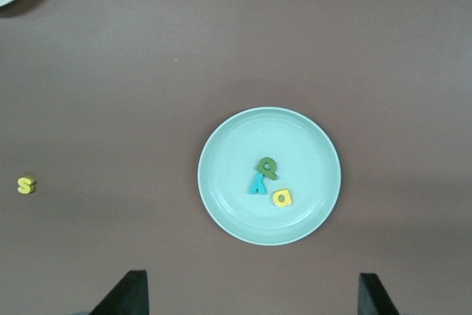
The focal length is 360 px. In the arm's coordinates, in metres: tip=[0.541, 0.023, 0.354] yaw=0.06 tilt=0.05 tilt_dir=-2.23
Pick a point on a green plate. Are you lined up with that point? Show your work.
Green plate: at (280, 134)
Where the gripper would land: (277, 155)
Error right in the image ≈ 0.005 m
Error up in the image ≈ 0.029 m
Image right, in the arm's axes = (cos(yaw), sin(yaw)) = (cos(0.06), sin(0.06)) = (0.998, 0.060)
Image up, in the arm's axes = (-sin(yaw), cos(yaw)) = (-0.060, 0.998)
Move = error right · image right + error up · image up = 0.005 · (0.998, 0.060) + 0.029 · (-0.060, 0.998) = (0.003, 0.029) m
Target = tip + move = (0.541, 0.023) + (0.003, 0.029) = (0.544, 0.052) m
Length of the move = √(0.003² + 0.029²) = 0.029 m
Lined up (within 0.02 m)? 0.029 ≥ 0.02, so no
